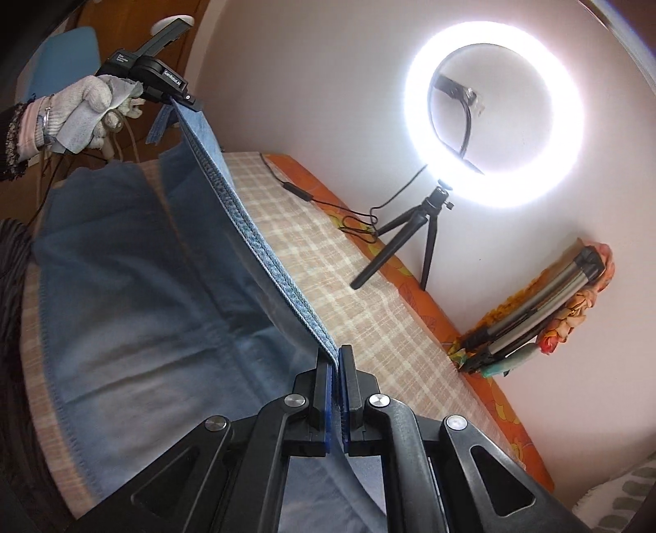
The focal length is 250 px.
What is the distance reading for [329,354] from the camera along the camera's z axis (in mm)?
104

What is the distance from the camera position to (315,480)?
0.182 metres

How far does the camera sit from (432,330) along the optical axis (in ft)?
1.318

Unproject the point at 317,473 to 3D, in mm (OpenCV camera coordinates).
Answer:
(-12, 181, 188)

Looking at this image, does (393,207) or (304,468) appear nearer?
(304,468)

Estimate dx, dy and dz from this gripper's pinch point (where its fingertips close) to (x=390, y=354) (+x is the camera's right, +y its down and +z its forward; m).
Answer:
(0.081, 0.062, 0.199)

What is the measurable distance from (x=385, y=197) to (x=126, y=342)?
46.3 cm

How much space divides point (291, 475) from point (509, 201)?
44.9 cm

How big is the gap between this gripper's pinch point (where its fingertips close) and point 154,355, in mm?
182

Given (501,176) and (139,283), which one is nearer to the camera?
(139,283)

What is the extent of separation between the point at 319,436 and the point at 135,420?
0.628 ft

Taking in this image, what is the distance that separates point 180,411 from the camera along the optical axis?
0.172m

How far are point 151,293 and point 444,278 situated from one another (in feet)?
1.465

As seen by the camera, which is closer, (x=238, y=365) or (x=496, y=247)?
(x=238, y=365)

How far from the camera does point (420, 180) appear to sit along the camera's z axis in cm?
39.7

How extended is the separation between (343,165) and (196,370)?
46.8 centimetres

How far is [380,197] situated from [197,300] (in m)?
0.372

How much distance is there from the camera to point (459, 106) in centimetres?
27.6

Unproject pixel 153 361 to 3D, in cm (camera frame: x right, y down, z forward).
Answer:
(-16.5, 7.4, 18.7)

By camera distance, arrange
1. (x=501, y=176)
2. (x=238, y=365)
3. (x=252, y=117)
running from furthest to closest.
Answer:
(x=252, y=117), (x=501, y=176), (x=238, y=365)

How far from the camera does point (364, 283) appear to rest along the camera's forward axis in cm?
38.5

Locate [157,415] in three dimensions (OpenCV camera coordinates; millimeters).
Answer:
(-147, 114, 155)

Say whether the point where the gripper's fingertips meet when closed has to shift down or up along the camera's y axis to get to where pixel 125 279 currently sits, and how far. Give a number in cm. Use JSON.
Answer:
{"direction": "up", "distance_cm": 3.9}

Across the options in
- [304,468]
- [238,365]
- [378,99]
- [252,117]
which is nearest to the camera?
[304,468]

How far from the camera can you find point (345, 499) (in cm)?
17.8

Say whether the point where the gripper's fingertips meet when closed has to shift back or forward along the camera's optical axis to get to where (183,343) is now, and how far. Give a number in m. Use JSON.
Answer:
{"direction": "forward", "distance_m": 0.087}

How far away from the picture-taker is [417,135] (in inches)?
12.01
